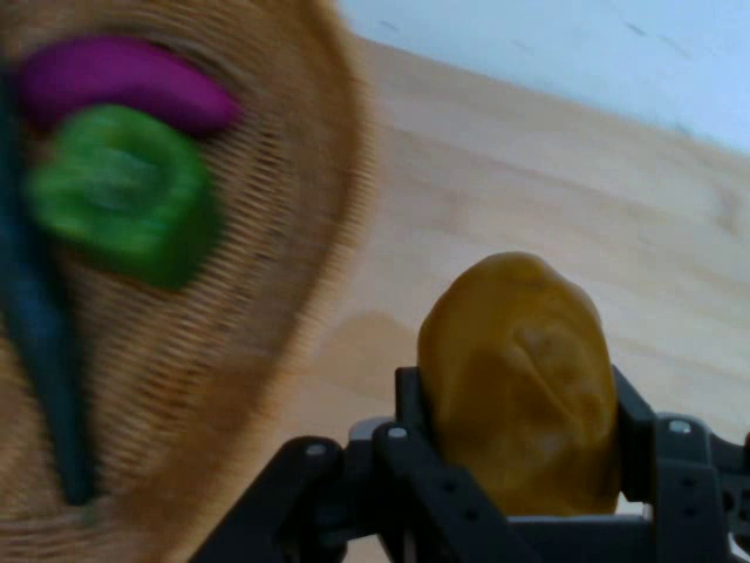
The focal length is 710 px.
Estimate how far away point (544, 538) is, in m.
0.107
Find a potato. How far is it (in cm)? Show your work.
Pixel: (523, 377)
Edge pixels: (423, 387), (615, 381)
Apparent size = √((615 − 423)² + (387 − 381)²) = 192 px
Actual size ≈ 4.1 cm
Distance from the camera = focal length × actual size / apparent size = 710 × 4.1 / 192 = 15.2 cm
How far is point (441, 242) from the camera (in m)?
0.390
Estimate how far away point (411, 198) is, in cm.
39.5
